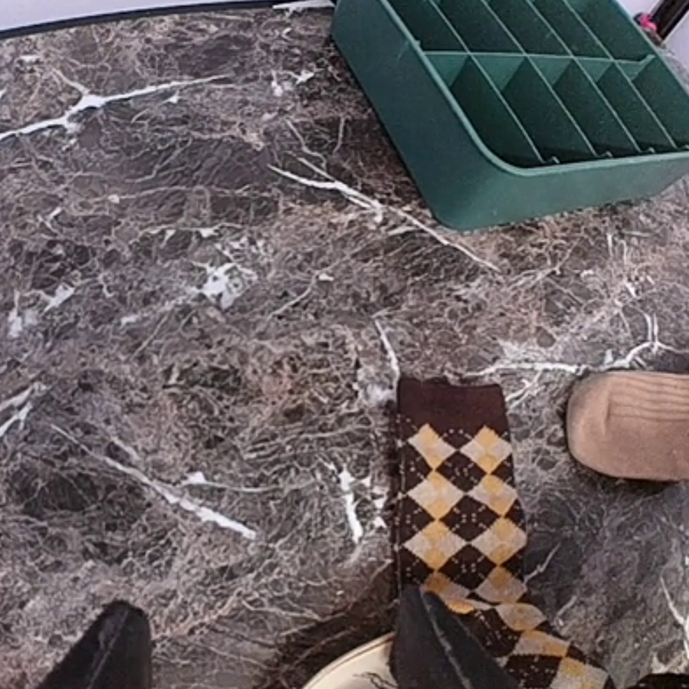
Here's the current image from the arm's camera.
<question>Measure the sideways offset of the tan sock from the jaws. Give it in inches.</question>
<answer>Right 9.9 in</answer>
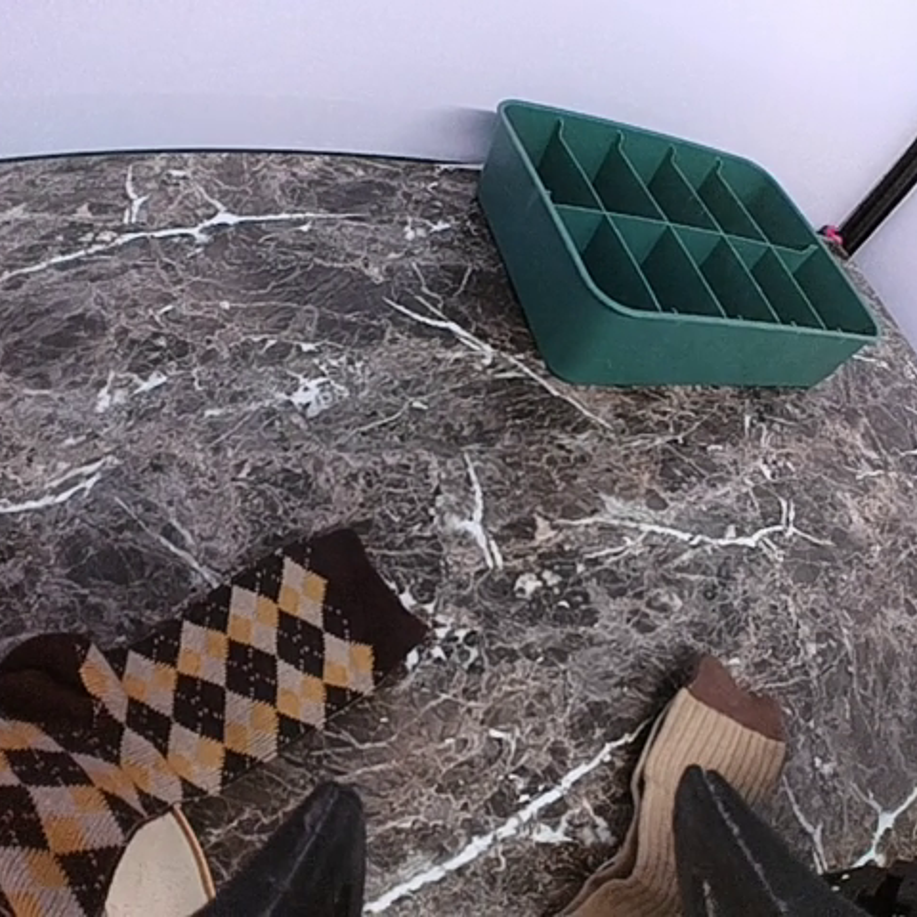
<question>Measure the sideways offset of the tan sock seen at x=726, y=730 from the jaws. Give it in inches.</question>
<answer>Right 4.5 in</answer>
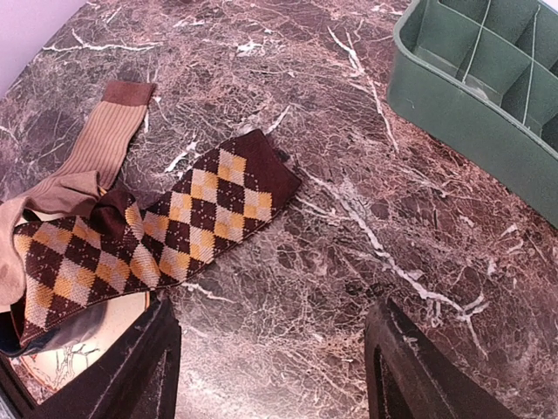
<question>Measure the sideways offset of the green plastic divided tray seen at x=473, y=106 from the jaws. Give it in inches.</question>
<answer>Right 5.5 in</answer>
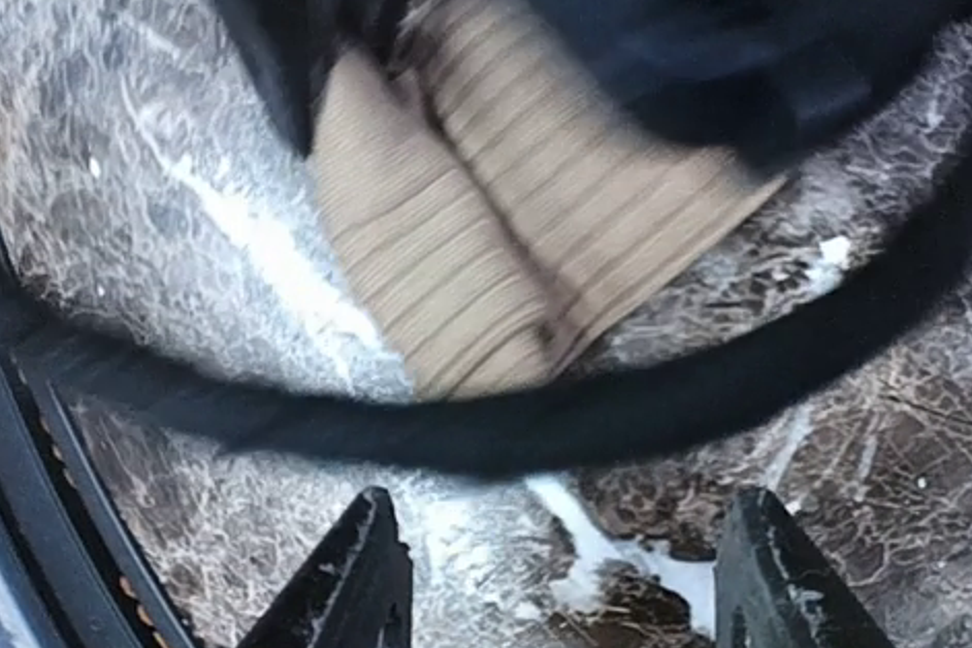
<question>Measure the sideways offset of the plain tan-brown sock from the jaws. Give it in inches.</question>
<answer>Left 0.5 in</answer>
